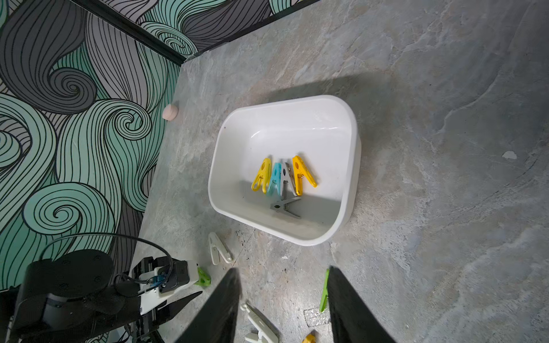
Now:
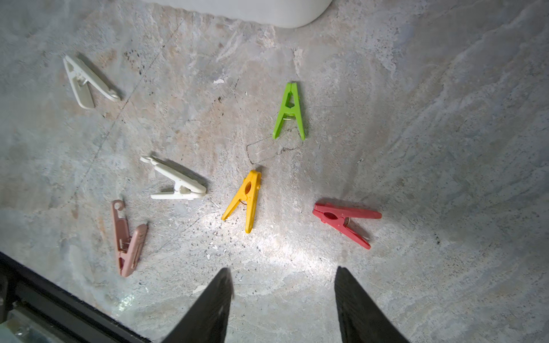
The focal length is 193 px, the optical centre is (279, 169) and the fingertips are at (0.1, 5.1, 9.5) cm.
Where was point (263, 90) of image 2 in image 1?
[312, 269]
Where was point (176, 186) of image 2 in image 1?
[259, 335]
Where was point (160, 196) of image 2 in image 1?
[249, 340]
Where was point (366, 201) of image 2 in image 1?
out of view
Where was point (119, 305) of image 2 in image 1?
out of view
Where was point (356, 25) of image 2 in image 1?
[372, 230]
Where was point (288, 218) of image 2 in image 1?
out of view
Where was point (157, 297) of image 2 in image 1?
out of view
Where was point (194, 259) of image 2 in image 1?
out of view
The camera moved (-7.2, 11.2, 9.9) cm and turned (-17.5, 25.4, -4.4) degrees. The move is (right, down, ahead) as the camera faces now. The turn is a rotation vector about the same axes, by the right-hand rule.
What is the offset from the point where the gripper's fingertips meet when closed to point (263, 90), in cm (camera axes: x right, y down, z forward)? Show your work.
In image 1: (312, 269)
Lens distortion: small, but non-square pixels can throw off triangulation
Estimated depth ≈ 18.7 cm
Right of the camera ≈ -1.5 cm
Down from the camera ≈ -7.1 cm
Offset = (right, down, depth) - fingertips = (-1.5, -7.1, 18.7) - (0.1, 5.1, 9.5) = (-1.6, -12.2, 9.2) cm
Would the fingertips close on that exact spot? no
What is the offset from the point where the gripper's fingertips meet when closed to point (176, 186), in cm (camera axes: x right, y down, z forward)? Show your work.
In image 1: (259, 335)
Lens distortion: small, but non-square pixels can throw off triangulation
Estimated depth ≈ 19.3 cm
Right of the camera = (x - centre x) · depth / focal length = (176 - 279) · 19.3 / 193 = -10.3 cm
Down from the camera = (y - centre y) · depth / focal length = (186 - 169) · 19.3 / 193 = 1.7 cm
Offset = (right, down, depth) - fingertips = (-10.3, 1.7, 19.3) - (0.1, 5.1, 9.5) = (-10.4, -3.4, 9.8) cm
Would the fingertips close on that exact spot? no
